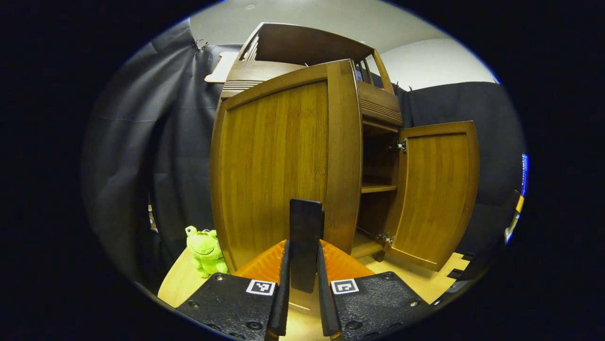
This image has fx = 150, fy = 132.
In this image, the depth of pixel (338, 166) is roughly 5.4in.
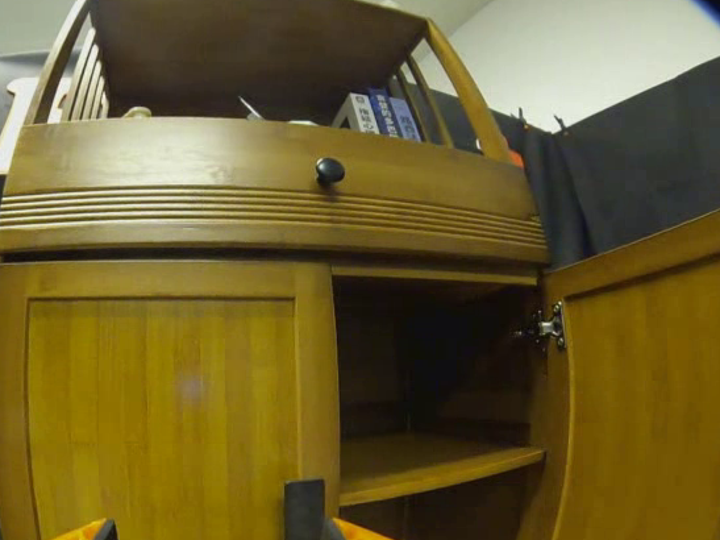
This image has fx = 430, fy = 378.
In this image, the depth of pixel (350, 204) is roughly 14.1in.
